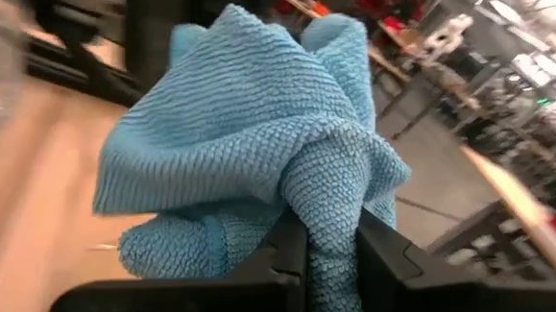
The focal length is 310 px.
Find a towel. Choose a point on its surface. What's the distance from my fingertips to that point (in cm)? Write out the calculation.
Where the fingertips would meet: at (328, 214), depth ~ 10.9 cm
Towel: at (245, 140), depth ~ 10.0 cm
Ahead = object depth - fingertip depth = 10.0 - 10.9 = -0.9 cm
Right of the fingertips ~ -2.7 cm
Down from the fingertips ~ -2.5 cm
Total distance = sqrt(ahead**2 + right**2 + down**2) = sqrt((-0.9)**2 + (-2.7)**2 + (-2.5)**2) = 3.8 cm
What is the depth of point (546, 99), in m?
3.991
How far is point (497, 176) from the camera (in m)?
2.018
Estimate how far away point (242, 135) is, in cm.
10.1
